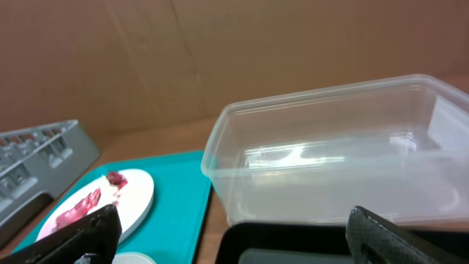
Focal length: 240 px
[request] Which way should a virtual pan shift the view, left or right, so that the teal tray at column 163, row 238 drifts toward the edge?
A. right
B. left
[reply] A. right
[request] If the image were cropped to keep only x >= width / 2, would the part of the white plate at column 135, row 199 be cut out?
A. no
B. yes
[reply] B. yes
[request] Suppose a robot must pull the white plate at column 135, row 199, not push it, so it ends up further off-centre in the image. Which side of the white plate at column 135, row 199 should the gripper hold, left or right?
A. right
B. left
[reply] B. left
